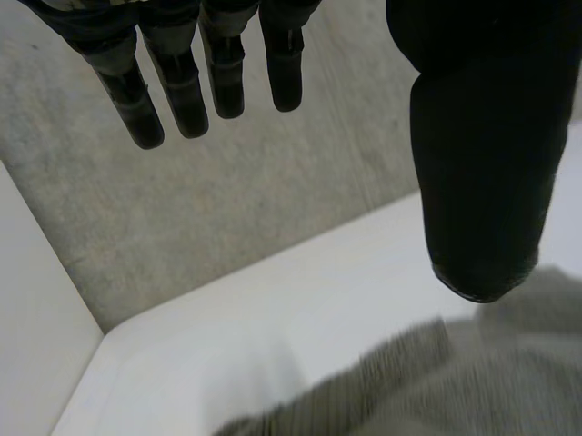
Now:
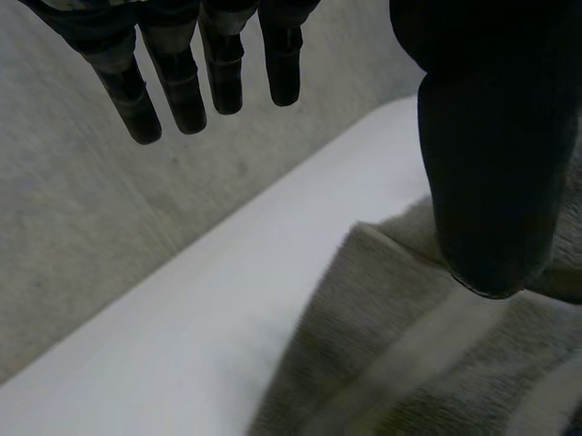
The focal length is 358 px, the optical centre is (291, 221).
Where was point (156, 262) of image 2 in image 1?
[353, 212]
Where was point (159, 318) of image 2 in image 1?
[375, 259]
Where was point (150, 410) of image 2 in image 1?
[399, 330]
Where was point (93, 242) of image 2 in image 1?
[309, 180]
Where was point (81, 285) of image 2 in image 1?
[290, 215]
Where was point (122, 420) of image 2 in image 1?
[367, 330]
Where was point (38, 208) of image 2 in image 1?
[278, 139]
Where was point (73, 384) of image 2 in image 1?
[295, 293]
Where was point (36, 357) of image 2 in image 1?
[245, 265]
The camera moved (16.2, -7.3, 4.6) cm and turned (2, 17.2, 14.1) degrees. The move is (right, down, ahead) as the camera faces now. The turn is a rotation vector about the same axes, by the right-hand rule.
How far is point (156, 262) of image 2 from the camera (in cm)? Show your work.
In image 1: (353, 212)
Lens distortion: small
Without the rotation = (353, 212) rotated by (-2, -17.2, -14.1) degrees = (243, 223)
Shift in x = 243 - 156 = 87 px
Pixels from centre = 243 - 291 = -48 px
Depth = (focal length × move right - pixels from centre × move ahead) / shift = (358 × 16.2 - (-48) × 4.6) / 87 = (5799.6 - (-220.8)) / 87 = 6020.4 / 87 = 69.2 cm
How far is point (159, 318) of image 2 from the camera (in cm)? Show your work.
In image 1: (375, 259)
Lens distortion: small
Without the rotation = (375, 259) rotated by (-2, -17.2, -14.1) degrees = (275, 262)
Shift in x = 275 - 159 = 116 px
Pixels from centre = 275 - 291 = -16 px
Depth = (focal length × move right - pixels from centre × move ahead) / shift = (358 × 16.2 - (-16) × 4.6) / 116 = (5799.6 - (-73.6)) / 116 = 5873.2 / 116 = 50.6 cm
